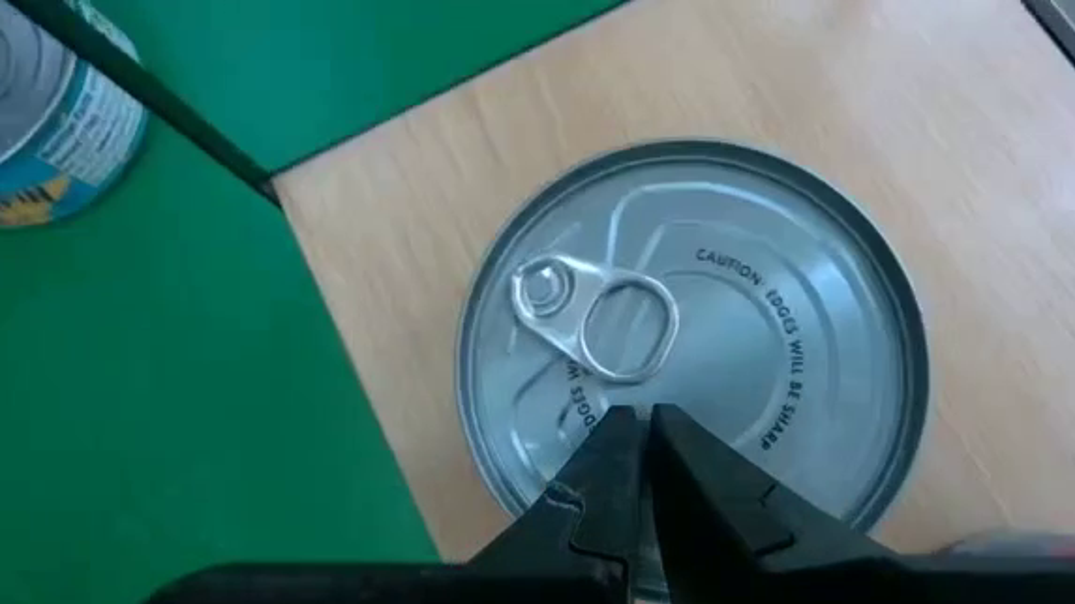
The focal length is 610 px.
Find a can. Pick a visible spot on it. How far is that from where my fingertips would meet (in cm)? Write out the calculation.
Where the fingertips would meet: pixel (650, 437), depth ≈ 10.9 cm
Can: pixel (689, 284), depth ≈ 12.4 cm
Forward = object depth - fingertip depth = 12.4 - 10.9 = 1.5 cm
Right of the fingertips ≈ 0.9 cm
Down from the fingertips ≈ -2.8 cm
Straight-line distance = √(forward² + right² + down²) = √(1.5² + 0.9² + (-2.8)²) = 3.3 cm
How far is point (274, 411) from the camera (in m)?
0.189
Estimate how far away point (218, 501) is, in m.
0.184
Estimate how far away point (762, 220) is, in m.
0.123
